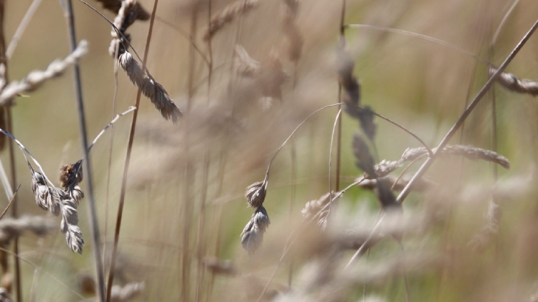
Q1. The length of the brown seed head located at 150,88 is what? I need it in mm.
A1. 20 mm.

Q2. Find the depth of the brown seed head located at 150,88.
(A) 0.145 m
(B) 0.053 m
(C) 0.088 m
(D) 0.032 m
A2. A

